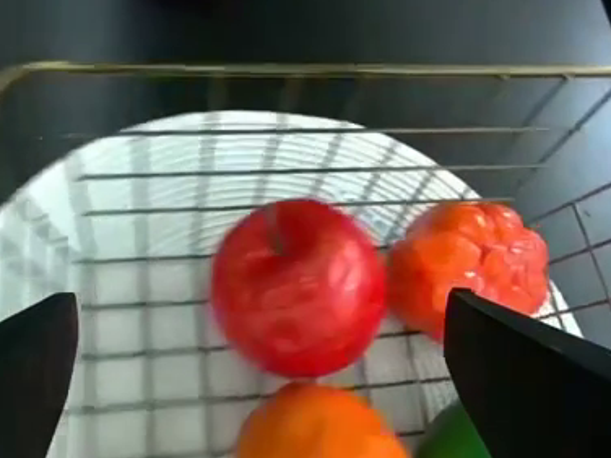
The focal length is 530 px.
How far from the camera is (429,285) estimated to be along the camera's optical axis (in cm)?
26.0

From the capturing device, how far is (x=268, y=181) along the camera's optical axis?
31.5 centimetres

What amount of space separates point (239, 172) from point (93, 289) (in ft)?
0.347

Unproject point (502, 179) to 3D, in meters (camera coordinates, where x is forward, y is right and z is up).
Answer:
(0.364, 0.124, 0.032)

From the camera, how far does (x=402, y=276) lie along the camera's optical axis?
269 millimetres

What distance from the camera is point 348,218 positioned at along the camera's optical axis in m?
0.237

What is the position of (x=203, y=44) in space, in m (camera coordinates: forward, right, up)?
(0.341, -0.067, 0.121)

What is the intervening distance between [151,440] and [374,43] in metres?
0.293

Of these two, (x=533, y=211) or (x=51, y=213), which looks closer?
(x=51, y=213)

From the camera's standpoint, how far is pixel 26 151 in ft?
0.922

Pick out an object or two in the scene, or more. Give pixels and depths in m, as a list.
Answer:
- basket (322, 88): 0.356 m

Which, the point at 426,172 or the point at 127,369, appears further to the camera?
the point at 426,172

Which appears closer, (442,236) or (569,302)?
(442,236)

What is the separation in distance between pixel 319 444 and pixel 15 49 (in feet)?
0.928

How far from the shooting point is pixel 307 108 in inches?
13.66

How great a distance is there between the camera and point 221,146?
0.315m

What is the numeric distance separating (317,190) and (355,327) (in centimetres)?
12.2

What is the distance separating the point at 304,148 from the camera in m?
0.330
